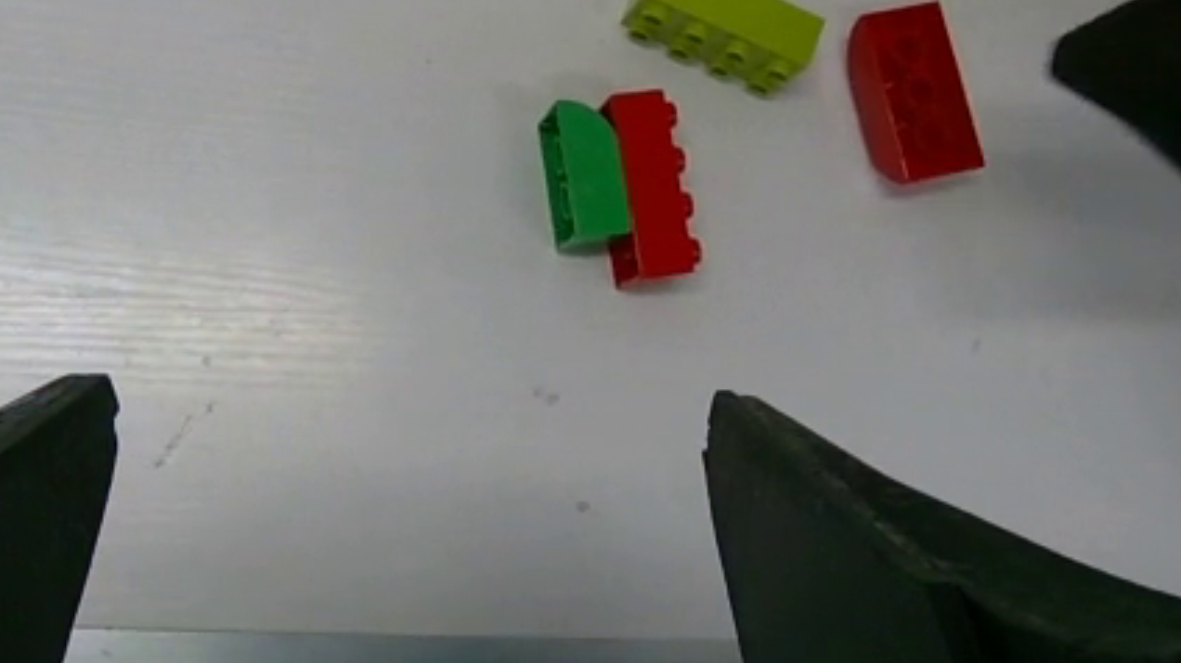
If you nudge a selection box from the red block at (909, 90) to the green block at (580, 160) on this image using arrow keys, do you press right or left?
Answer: left
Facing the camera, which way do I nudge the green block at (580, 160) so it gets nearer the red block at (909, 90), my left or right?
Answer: left
